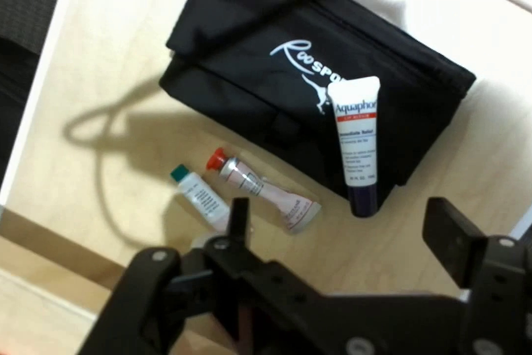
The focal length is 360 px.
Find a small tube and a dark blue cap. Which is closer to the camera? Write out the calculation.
Small tube: pixel (298, 208), depth ~ 25.3 cm
Dark blue cap: pixel (361, 195), depth ~ 21.7 cm
Comparison: 21.7 < 25.3
Closer to the camera: dark blue cap
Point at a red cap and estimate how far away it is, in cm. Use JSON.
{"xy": [217, 160], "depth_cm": 24.7}
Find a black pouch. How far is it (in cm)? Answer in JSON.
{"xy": [263, 50], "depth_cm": 22.1}
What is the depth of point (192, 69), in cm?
23.2
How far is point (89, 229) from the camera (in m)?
0.280
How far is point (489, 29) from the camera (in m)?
0.216
